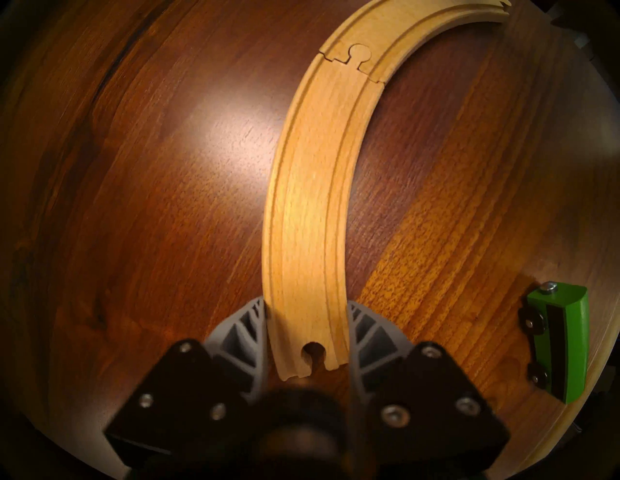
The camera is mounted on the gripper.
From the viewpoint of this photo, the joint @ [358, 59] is 112 millimeters away.
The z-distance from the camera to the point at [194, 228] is 126 millimeters.
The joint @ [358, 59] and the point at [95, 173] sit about 171 millimeters from each other.
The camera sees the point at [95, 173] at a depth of 127 millimeters.
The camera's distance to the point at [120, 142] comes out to 127 millimeters.
